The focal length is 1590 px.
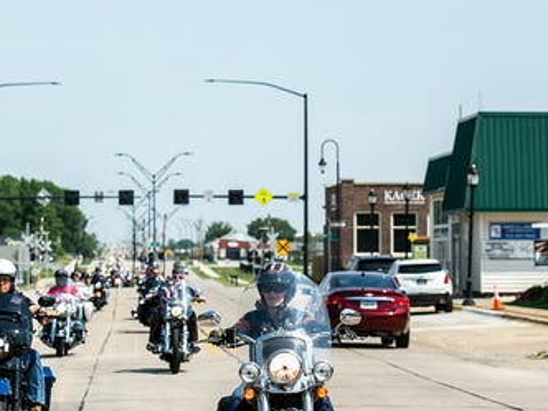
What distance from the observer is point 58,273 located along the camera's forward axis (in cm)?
2936

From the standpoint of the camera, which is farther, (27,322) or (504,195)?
(504,195)

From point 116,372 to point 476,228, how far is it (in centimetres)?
4681

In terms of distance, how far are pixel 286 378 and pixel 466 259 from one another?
206 ft

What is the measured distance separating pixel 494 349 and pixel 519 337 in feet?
12.9

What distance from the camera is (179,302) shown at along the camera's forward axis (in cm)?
2563

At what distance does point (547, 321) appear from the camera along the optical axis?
44430 mm

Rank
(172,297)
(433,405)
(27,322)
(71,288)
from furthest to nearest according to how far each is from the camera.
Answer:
(71,288)
(172,297)
(433,405)
(27,322)

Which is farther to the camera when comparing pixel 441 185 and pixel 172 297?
pixel 441 185

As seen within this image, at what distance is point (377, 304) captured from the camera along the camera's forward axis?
1303 inches

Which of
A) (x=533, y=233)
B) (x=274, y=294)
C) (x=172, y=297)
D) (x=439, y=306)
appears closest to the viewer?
(x=274, y=294)

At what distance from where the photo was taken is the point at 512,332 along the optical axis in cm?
4128

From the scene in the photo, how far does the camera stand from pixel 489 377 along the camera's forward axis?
25889mm

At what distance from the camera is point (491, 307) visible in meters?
56.3

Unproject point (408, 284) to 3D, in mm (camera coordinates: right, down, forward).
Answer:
(4342, 2561, 51632)

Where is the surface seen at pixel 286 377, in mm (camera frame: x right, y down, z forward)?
(79, 1101, 10205)

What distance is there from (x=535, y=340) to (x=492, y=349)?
2315mm

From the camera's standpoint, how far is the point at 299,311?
10848 millimetres

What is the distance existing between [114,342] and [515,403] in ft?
56.5

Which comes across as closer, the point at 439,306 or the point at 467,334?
the point at 467,334

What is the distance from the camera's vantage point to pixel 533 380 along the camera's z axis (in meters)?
25.2

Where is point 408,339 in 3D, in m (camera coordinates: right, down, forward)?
(2.89, 2.88, 34.43)

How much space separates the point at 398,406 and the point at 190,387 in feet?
13.7
